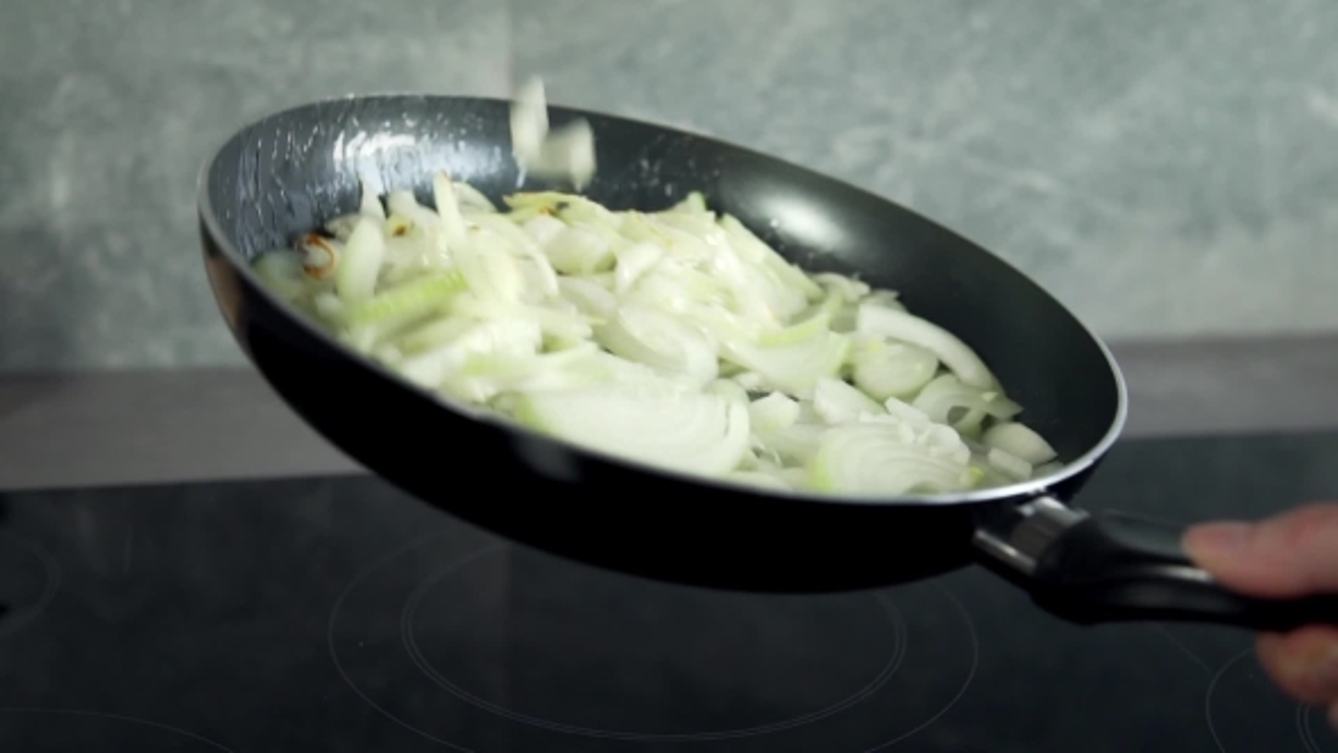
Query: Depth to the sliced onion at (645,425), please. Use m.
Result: approx. 0.634 metres
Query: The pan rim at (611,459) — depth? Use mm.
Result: approx. 562 millimetres
